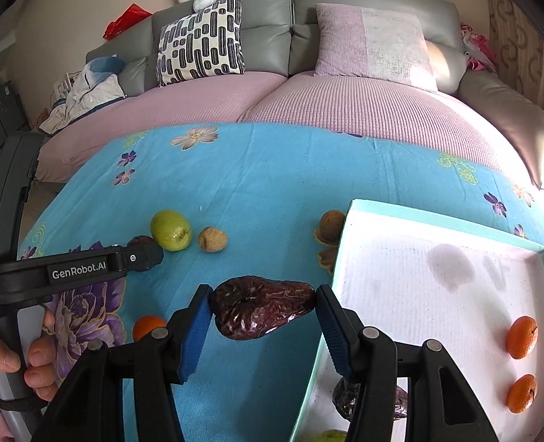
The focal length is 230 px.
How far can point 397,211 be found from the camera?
0.573 ft

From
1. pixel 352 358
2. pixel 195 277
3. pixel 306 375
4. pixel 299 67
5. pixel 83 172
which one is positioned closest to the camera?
pixel 352 358

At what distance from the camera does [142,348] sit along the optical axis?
6.0cm

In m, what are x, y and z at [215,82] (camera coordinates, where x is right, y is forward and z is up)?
(-0.179, 0.626, 0.454)

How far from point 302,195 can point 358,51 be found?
0.596 m

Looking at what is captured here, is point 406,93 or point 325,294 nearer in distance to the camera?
point 325,294

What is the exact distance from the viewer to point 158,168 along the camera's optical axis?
305 millimetres

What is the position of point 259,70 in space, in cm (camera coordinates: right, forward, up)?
(-4.1, 76.2, 60.2)

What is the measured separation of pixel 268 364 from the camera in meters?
0.133

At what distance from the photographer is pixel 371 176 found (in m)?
0.249

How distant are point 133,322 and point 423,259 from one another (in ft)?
0.857

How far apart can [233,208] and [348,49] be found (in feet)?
2.103

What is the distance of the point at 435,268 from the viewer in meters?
0.159

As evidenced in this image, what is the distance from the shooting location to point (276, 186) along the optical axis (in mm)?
252

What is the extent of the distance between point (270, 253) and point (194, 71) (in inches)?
31.88

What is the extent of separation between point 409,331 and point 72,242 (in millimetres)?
391

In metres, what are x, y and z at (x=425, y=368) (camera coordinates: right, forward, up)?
(0.053, 0.051, -0.048)

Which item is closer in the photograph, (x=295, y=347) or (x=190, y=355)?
(x=190, y=355)

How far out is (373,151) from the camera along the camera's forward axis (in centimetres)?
28.2

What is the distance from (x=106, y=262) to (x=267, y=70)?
91.8 cm

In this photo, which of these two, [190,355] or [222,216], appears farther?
[222,216]

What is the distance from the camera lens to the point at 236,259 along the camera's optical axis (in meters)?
0.193

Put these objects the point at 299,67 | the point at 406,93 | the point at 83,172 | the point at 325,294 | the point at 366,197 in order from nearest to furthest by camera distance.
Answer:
the point at 325,294 → the point at 366,197 → the point at 83,172 → the point at 406,93 → the point at 299,67
